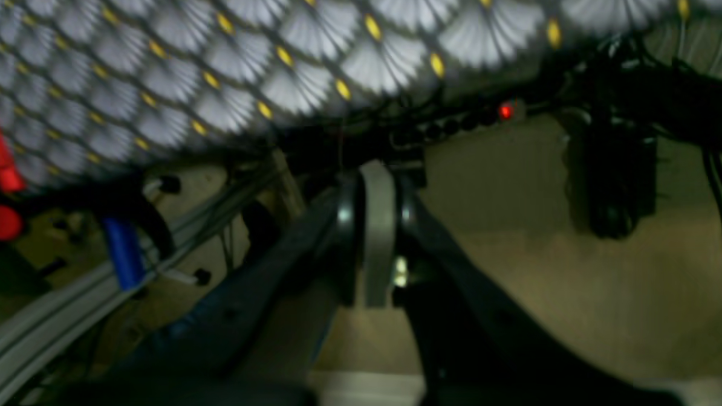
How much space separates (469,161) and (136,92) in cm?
74.3

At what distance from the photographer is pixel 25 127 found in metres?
0.20

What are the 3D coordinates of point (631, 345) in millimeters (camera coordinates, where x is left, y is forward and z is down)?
(-734, 855, 388)

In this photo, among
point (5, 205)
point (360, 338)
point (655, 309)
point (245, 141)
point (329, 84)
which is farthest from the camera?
point (360, 338)

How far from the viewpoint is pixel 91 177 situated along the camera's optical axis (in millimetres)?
203

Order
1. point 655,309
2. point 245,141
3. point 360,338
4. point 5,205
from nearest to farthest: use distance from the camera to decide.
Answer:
point 245,141
point 5,205
point 655,309
point 360,338

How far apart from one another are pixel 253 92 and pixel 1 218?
0.639ft

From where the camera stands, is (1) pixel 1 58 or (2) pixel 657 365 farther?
(2) pixel 657 365

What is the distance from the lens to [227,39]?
145 millimetres

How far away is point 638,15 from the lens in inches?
4.15

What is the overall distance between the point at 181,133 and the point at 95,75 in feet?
0.17

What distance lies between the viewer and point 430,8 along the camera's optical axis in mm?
120

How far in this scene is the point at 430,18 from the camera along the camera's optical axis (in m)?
0.12

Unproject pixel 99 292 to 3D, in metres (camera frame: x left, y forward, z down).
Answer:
(0.365, 0.459, 0.125)

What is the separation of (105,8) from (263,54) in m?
0.08

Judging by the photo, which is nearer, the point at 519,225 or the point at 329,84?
the point at 329,84

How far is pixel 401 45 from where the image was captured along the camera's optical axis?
127 mm

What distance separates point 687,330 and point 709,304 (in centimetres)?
8.8

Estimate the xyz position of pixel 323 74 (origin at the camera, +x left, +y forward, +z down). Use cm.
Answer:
(1.6, 14.0, -5.4)

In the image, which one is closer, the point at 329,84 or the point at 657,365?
the point at 329,84

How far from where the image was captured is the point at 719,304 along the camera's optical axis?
0.75 meters

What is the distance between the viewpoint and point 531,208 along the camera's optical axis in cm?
82.0

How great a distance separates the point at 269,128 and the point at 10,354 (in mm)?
461
